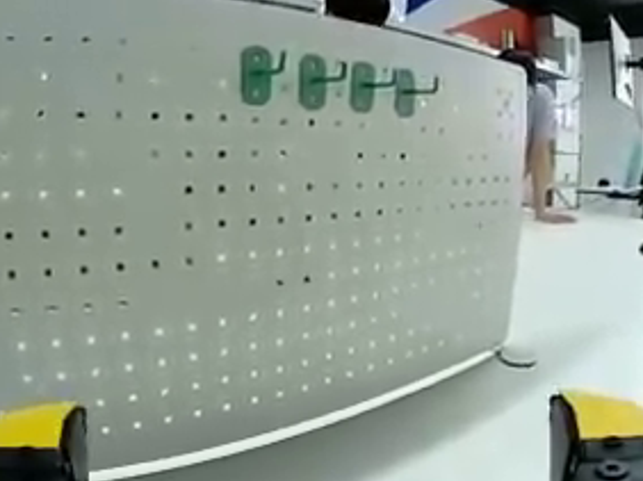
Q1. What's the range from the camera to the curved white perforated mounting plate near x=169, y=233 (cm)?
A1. Estimated at 33.0 cm.

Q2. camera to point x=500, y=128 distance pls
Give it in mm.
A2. Roughly 527 mm.

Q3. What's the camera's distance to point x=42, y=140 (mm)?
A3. Approximately 267 mm.

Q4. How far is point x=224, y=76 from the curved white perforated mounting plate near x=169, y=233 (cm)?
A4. approx 12.0 cm

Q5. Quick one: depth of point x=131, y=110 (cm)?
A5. About 29.7 cm.

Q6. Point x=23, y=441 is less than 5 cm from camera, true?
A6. no

